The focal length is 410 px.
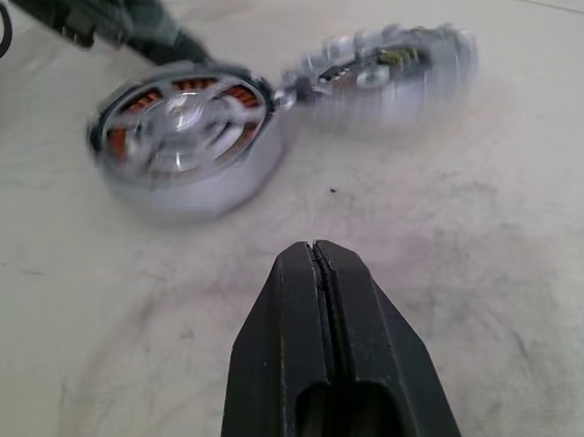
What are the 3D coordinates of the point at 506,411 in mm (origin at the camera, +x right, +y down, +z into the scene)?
(63, 57, 121)

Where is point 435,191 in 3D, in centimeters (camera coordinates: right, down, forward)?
(6.0, -1.1, 17.3)

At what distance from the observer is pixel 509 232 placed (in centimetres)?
15.6

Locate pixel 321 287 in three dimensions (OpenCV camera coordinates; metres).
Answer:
(0.005, 0.013, 0.077)

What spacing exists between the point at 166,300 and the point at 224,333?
1.14 inches

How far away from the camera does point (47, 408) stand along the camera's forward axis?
0.139 metres

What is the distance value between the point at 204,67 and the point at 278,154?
0.057 metres

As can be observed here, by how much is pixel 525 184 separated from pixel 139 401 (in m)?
0.167

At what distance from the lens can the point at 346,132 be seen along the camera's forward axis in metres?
0.200

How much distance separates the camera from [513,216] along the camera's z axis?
160mm

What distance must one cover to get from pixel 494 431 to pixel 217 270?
0.106 meters

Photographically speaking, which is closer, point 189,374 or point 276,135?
point 189,374

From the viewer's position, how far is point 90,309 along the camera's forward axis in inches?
6.31

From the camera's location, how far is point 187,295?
158 mm

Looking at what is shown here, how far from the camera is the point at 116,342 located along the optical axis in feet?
0.492

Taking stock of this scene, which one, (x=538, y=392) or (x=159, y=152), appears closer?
(x=538, y=392)

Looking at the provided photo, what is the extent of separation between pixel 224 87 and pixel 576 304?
0.533 feet

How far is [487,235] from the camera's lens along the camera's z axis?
15.7 cm

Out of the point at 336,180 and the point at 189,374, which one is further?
the point at 336,180

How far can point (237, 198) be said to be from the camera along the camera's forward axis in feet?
0.583

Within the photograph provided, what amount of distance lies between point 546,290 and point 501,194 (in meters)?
0.043
